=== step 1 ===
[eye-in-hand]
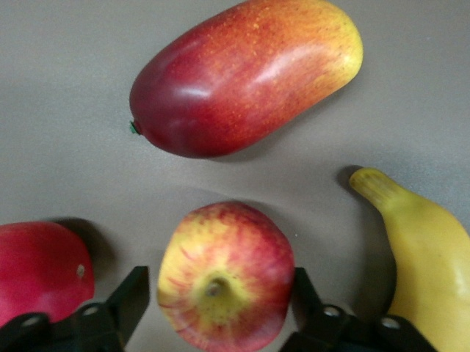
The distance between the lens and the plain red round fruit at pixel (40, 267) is 145 millimeters.
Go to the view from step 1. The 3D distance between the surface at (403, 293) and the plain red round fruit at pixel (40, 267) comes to 198 millimeters.
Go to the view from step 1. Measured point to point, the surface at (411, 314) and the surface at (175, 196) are 153 millimeters apart.
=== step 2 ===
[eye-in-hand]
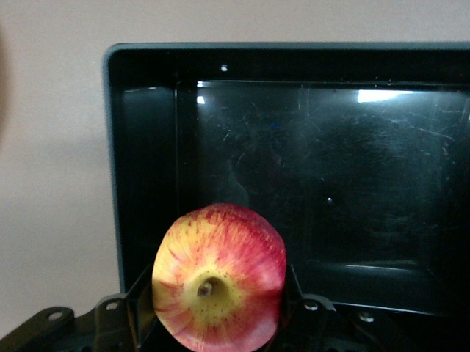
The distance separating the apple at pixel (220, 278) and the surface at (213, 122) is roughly 176 millimeters.
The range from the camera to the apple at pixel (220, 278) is 127 millimeters.
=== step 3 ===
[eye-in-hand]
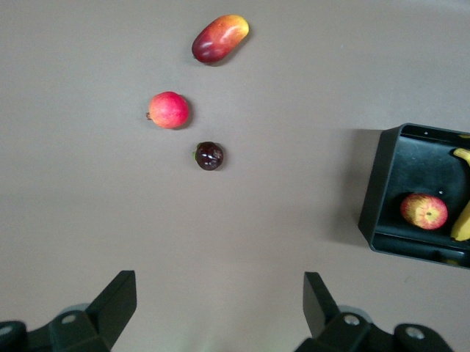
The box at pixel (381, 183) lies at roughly 535 millimeters from the camera.
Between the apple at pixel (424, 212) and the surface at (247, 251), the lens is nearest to the apple at pixel (424, 212).
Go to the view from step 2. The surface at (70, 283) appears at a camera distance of 346 millimeters.
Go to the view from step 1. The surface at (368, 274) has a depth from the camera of 183 millimeters.
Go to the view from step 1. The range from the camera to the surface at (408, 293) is 157 millimeters.
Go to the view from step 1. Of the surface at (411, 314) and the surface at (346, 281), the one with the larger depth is the surface at (346, 281).
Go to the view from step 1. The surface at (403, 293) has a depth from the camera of 161 millimeters.
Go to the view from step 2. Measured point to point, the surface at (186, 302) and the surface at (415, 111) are 238 millimeters apart.
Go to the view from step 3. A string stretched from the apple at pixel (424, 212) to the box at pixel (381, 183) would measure 108 millimeters.
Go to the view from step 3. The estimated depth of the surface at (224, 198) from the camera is 649 millimeters.
